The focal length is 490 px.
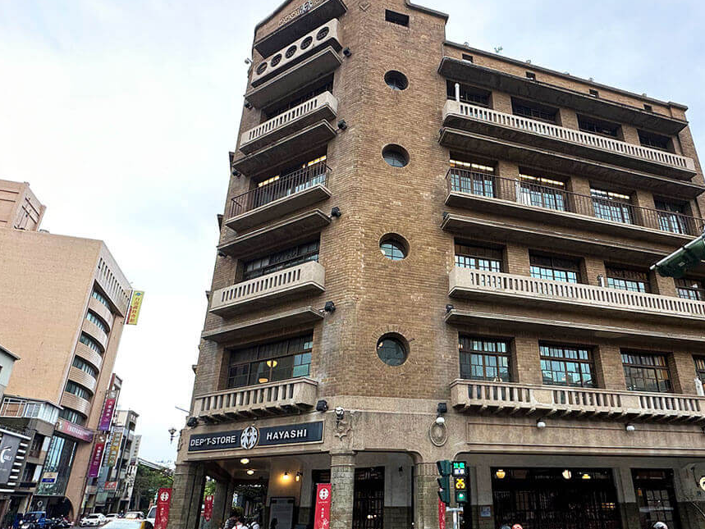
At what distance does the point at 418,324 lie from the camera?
675 inches

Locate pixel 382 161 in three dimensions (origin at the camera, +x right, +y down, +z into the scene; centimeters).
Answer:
(138, -406, 2011)

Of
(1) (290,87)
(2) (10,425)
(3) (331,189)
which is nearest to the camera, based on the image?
(3) (331,189)

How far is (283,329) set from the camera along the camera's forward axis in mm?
19287

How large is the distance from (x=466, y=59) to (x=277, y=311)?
1583 cm

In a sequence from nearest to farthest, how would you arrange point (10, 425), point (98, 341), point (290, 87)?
1. point (290, 87)
2. point (10, 425)
3. point (98, 341)

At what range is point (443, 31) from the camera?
80.9 ft

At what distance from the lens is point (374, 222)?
18.7 metres

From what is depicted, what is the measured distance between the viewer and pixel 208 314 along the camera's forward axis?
2107cm

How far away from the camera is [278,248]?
21940mm

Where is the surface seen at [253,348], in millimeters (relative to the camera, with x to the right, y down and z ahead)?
(-3922, 3504, 20520)

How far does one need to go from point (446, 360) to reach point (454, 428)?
96.9 inches

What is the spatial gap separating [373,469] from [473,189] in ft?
41.2

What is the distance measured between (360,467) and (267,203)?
1162 cm

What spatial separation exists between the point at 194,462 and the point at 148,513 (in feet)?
80.0

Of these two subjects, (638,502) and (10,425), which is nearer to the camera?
(638,502)

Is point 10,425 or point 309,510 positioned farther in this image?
point 10,425

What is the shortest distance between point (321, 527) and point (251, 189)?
15.6 m

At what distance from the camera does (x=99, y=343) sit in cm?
6980

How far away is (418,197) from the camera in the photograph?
19797 mm

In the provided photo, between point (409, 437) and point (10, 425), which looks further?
point (10, 425)

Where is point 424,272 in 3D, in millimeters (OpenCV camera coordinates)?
(2828, 334, 18226)

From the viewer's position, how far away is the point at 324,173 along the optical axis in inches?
838
